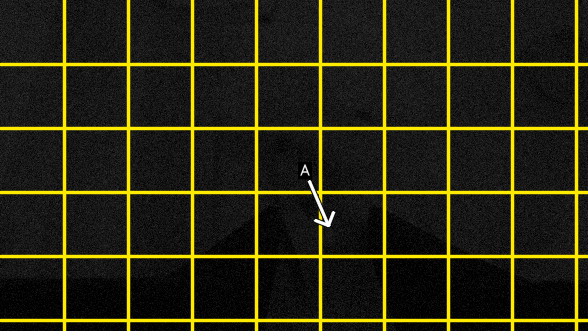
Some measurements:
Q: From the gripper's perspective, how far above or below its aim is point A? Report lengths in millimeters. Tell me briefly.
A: Jog 3 mm down.
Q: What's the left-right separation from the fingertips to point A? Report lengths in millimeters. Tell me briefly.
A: 2 mm right, roughly.
